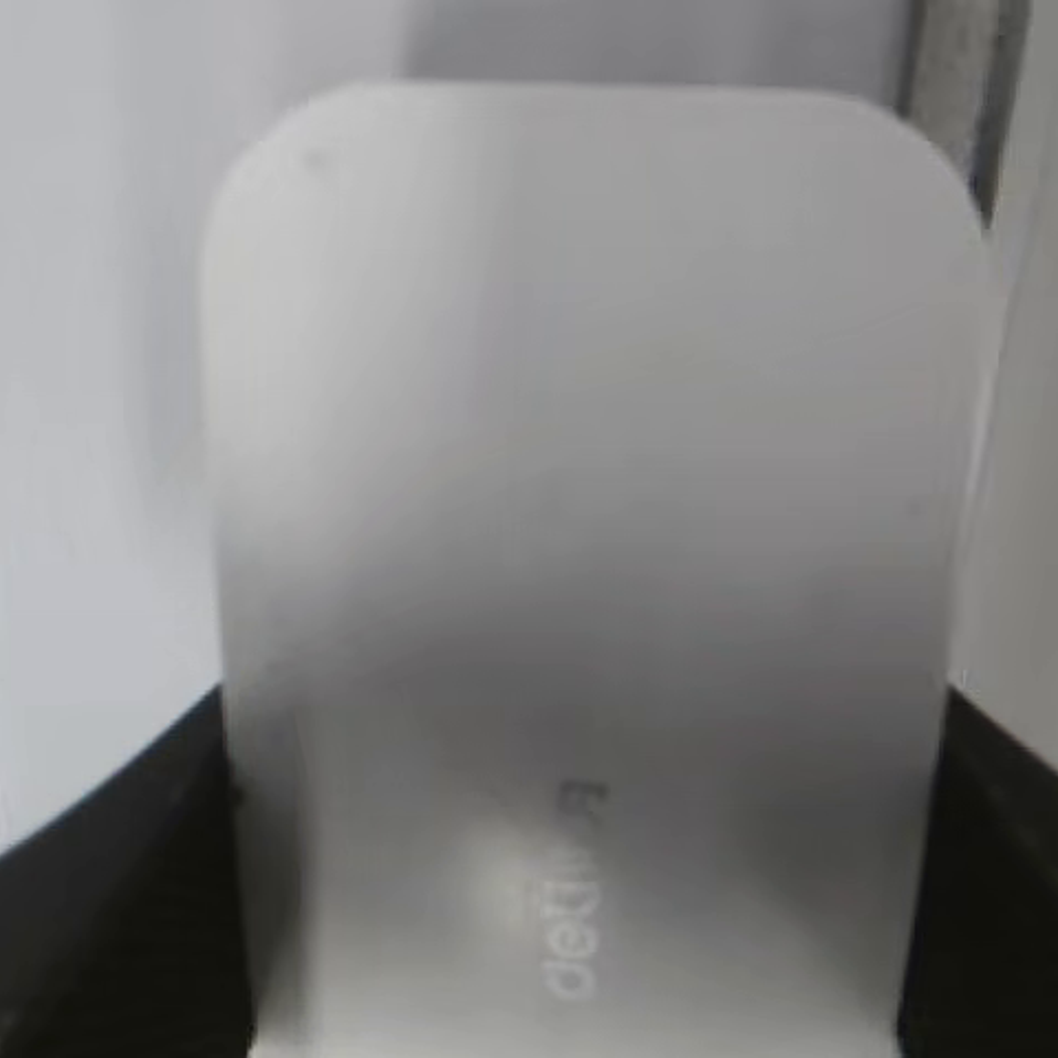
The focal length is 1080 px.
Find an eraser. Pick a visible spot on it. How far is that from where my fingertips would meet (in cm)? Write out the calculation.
Where the fingertips would meet: at (570, 715), depth ≈ 12.1 cm
Eraser: at (589, 439), depth ≈ 8.4 cm
Forward = object depth - fingertip depth = 8.4 - 12.1 = -3.7 cm
Right of the fingertips ≈ 0.2 cm
Down from the fingertips ≈ -2.9 cm
Distance = √(forward² + right² + down²) = √((-3.7)² + 0.2² + (-2.9)²) = 4.7 cm
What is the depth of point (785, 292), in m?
0.081
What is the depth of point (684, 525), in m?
0.085
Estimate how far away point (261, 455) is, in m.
0.085
